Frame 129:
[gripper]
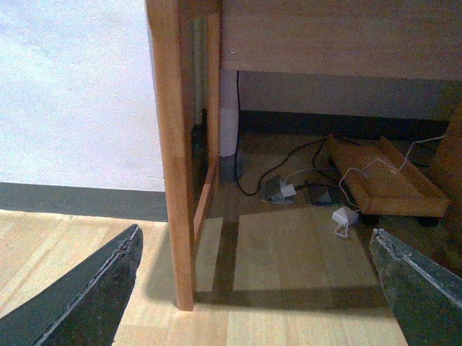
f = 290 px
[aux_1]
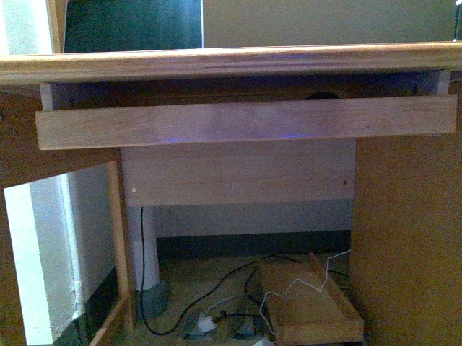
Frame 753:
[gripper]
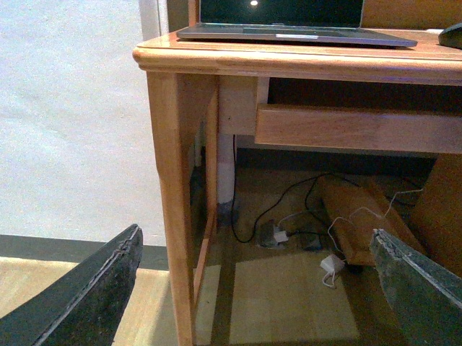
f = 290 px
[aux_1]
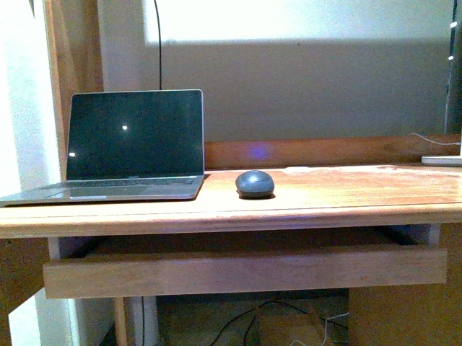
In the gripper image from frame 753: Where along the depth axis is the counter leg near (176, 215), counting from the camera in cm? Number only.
43.5
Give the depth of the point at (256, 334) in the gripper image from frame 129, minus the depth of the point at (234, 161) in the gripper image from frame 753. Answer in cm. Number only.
-47.2
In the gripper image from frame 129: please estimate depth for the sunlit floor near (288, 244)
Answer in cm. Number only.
80.8
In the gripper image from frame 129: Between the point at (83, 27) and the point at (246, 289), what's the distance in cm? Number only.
67.5
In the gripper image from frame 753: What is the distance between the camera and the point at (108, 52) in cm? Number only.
59.7
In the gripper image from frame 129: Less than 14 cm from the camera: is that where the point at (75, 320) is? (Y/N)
Y
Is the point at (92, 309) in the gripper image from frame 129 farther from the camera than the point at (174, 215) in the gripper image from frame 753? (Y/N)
N
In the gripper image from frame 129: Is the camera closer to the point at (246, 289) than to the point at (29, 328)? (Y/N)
N
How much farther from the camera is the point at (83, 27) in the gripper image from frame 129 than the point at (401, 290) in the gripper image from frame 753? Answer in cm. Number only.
50.5
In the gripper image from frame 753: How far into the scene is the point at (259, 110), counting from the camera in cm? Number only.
33.8
